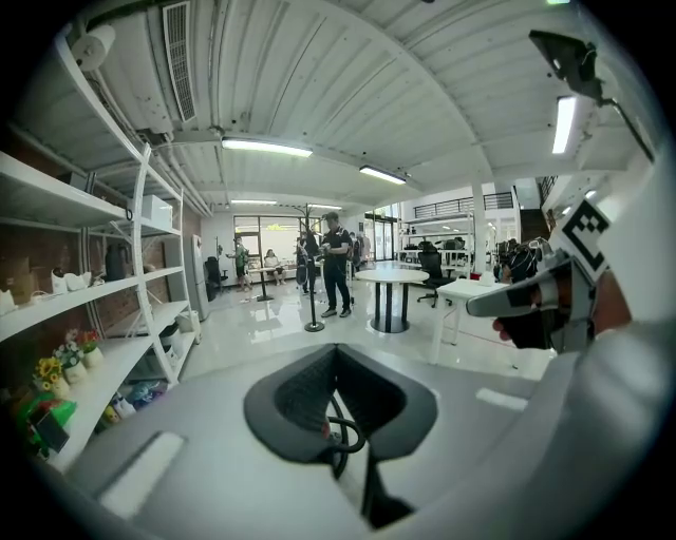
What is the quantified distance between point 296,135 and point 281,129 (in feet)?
0.850

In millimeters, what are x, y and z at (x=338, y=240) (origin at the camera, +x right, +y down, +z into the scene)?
(42, -492, 2455)

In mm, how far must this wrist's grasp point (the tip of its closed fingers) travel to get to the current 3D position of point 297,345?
1897

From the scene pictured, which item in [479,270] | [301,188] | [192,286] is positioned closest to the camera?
[192,286]

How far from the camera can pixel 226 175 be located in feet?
9.093

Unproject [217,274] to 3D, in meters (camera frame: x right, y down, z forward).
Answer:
(-3.732, 0.069, 4.368)

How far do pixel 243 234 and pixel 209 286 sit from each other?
7.242 feet

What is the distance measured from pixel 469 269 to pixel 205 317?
17.637ft

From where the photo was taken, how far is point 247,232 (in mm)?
5017

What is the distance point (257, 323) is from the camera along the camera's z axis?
235.6 centimetres

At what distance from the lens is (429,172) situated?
3.096 meters

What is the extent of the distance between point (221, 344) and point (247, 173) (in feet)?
10.888

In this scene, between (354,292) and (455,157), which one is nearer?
(455,157)

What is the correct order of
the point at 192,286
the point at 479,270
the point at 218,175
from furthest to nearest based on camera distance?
the point at 479,270 > the point at 218,175 > the point at 192,286

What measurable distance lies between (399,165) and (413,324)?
3.119m

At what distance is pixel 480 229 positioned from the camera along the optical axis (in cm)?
296.3

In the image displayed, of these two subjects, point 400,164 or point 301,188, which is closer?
point 400,164

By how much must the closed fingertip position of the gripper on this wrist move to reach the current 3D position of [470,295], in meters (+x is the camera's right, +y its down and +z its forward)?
(0.936, 0.111, 0.813)

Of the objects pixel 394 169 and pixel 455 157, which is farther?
pixel 394 169

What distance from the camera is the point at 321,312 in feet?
9.011

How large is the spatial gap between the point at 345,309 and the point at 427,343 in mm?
1378

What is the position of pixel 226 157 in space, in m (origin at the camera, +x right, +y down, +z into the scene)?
(-1.957, -2.068, 2.172)

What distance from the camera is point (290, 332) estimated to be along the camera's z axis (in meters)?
2.074

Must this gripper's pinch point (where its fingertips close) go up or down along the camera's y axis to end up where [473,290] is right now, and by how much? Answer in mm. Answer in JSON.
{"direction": "down", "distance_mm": 86}

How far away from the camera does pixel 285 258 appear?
5.710m

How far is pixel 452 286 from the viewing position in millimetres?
1181

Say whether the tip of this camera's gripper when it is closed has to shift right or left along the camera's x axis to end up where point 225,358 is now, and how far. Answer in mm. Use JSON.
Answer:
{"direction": "left", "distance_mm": 1217}
